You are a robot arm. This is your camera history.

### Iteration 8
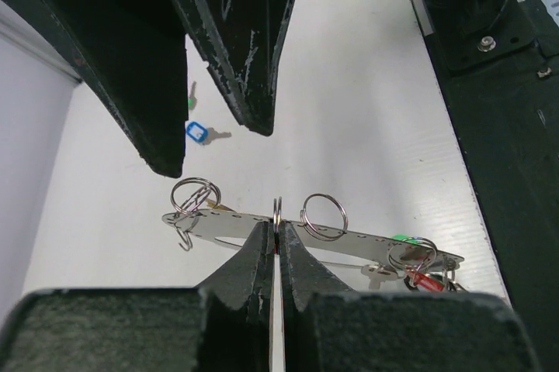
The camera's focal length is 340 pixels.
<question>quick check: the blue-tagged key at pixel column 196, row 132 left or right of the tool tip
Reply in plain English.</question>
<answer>My answer: left.</answer>
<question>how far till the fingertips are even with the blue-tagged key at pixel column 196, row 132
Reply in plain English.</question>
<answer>28.6 centimeters or so.</answer>

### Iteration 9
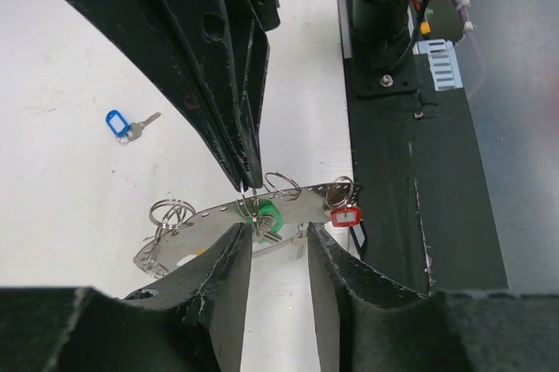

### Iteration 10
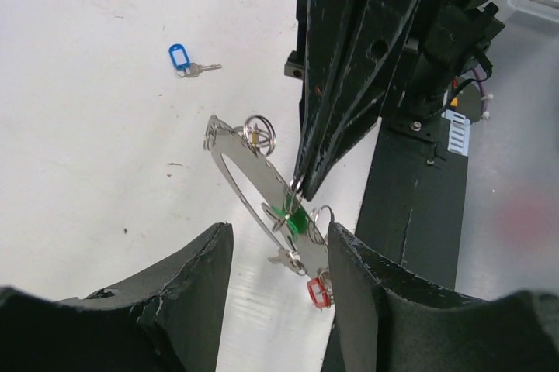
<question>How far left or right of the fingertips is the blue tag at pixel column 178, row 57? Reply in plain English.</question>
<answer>Looks like 14.6 centimeters left.</answer>

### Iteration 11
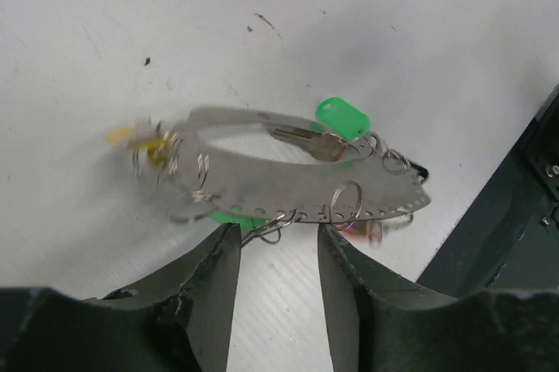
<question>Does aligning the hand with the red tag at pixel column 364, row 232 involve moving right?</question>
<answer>Yes.</answer>
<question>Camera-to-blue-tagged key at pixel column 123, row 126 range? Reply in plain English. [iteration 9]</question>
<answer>44.0 centimeters or so.</answer>
